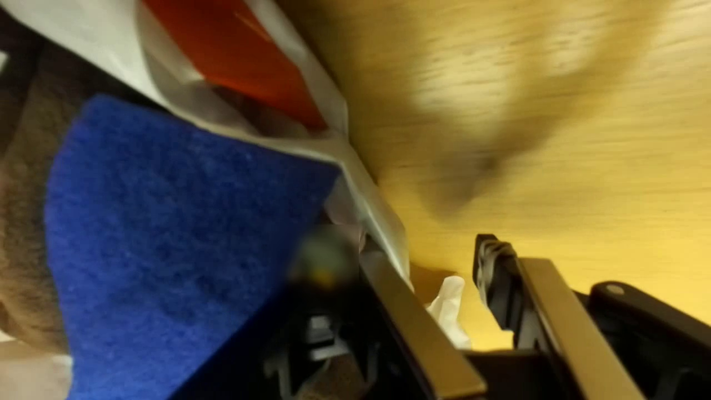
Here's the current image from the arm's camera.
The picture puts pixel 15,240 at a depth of 11 cm.
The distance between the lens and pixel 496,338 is 34 cm.
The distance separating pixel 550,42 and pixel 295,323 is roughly 10 cm.
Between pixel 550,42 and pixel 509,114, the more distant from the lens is pixel 509,114.
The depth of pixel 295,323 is 10 cm.
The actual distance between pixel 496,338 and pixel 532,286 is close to 25 cm.
